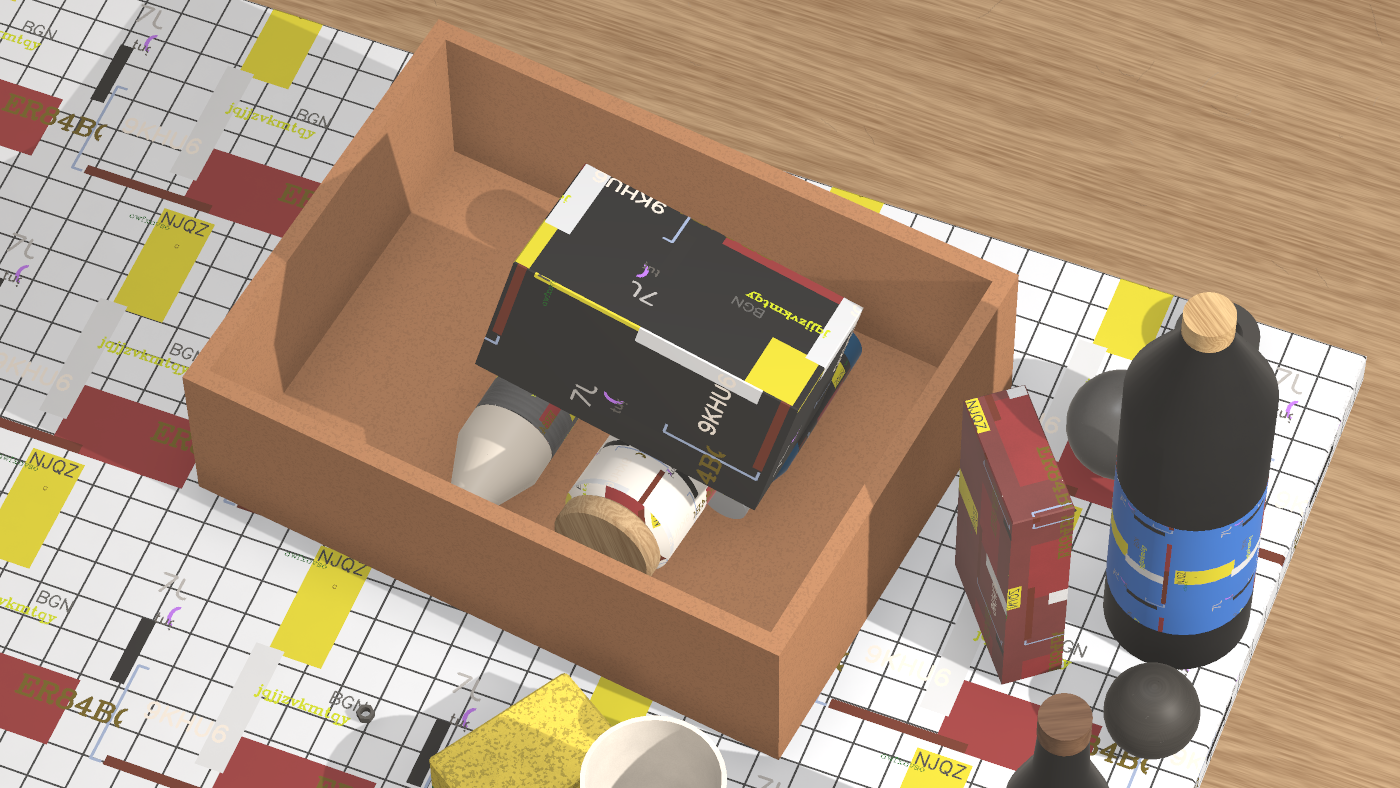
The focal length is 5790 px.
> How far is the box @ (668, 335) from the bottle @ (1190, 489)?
0.31 m
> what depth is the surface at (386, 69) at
3.68 m
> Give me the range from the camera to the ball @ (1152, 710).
3.36 m
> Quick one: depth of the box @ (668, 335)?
3.32 m
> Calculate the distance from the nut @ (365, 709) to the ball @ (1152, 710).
0.46 m
